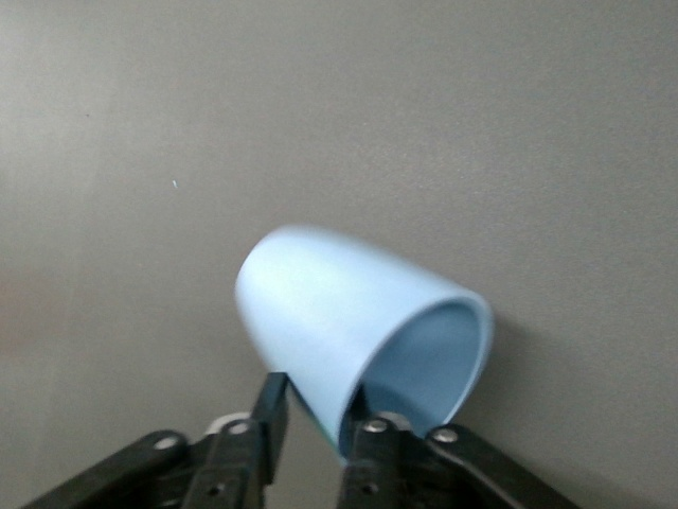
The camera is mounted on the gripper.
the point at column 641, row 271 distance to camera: 16 cm
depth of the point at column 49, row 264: 45 cm
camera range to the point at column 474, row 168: 20 cm
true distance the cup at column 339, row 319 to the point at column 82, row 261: 37 cm
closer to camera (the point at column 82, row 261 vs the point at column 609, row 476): the point at column 609, row 476
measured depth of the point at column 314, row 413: 14 cm
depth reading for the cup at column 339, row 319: 14 cm
